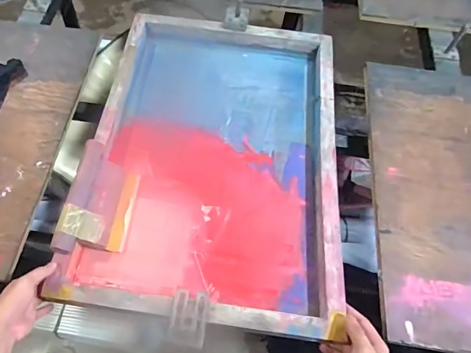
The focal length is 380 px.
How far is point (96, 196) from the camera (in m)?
0.63
